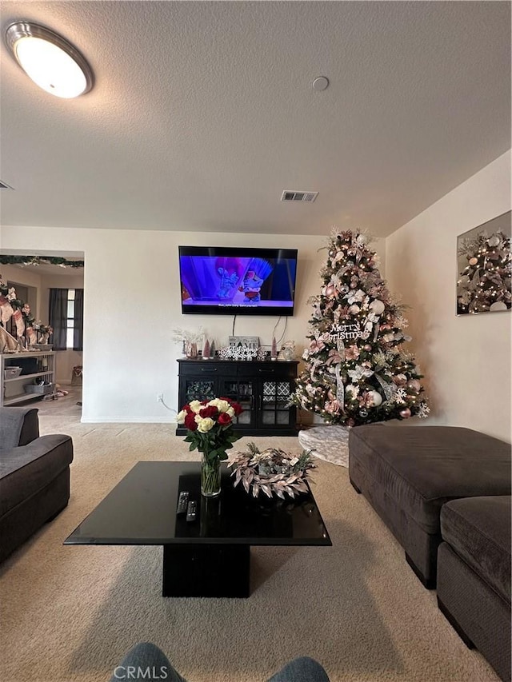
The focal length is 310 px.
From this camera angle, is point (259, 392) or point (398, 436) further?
point (259, 392)

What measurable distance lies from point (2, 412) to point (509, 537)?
2.74 metres

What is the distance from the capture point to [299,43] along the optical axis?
1496mm

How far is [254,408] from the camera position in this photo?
3746mm

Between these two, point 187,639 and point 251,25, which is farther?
point 251,25

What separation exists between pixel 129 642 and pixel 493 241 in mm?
3240

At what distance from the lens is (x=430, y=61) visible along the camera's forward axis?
157 cm

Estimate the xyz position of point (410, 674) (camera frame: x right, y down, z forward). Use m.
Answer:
(0.55, 1.18, 1.08)

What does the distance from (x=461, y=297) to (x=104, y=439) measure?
12.7ft

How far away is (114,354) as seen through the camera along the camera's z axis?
412 cm

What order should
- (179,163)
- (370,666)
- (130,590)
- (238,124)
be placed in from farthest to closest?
(179,163), (238,124), (130,590), (370,666)

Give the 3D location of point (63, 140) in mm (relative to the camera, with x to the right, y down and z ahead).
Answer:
(-1408, -1469, 2238)

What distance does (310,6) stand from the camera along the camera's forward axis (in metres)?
1.34

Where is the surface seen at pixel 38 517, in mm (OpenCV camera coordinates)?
(-1231, 999, 1728)

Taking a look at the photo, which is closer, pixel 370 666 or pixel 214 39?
pixel 370 666

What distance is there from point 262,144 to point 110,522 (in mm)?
2507

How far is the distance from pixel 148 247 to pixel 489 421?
13.7 ft

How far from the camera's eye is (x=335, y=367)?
314cm

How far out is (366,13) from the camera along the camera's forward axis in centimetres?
136

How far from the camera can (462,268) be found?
2709 mm

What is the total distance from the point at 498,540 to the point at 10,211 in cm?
495

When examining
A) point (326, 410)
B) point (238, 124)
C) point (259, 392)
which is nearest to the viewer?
point (238, 124)

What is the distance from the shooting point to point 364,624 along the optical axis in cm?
126
